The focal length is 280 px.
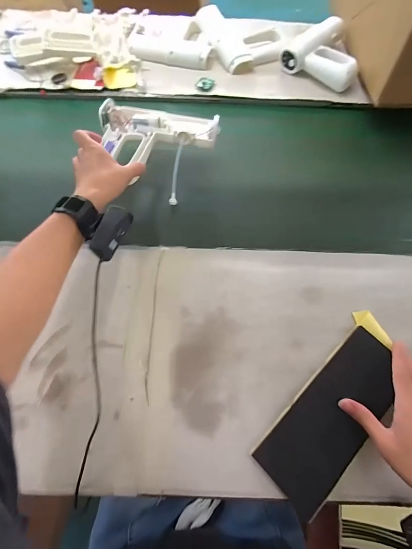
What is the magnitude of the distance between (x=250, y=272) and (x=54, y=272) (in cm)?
27.8

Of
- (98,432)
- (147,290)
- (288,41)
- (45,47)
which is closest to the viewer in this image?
(98,432)

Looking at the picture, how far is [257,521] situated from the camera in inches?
15.87

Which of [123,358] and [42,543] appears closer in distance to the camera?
[123,358]

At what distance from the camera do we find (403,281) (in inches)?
17.20

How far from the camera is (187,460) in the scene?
0.358m

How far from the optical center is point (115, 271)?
44.9 centimetres

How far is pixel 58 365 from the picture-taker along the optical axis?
40.5cm

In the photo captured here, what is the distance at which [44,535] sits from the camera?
48.2cm

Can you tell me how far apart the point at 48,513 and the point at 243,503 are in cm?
35.2

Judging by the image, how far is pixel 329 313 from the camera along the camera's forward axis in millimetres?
435

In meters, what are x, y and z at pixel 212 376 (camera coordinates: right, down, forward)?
(0.009, 0.145, 0.400)

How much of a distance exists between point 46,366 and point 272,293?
34.9cm

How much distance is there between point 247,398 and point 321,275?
22.5 centimetres

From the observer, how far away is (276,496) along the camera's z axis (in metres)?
0.338

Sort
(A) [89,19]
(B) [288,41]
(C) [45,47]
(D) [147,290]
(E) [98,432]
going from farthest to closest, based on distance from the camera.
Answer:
(A) [89,19] > (B) [288,41] > (C) [45,47] > (D) [147,290] > (E) [98,432]

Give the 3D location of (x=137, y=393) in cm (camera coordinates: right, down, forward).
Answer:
(-9.4, 16.4, 38.9)

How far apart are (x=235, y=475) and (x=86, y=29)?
1.040 metres

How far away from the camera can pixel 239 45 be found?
28.00 inches

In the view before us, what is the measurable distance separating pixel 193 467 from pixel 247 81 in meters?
0.790

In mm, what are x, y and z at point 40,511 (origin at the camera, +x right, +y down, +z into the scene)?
(-289, 413, 491)

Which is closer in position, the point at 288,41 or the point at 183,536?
the point at 183,536

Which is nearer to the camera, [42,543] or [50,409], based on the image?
[50,409]
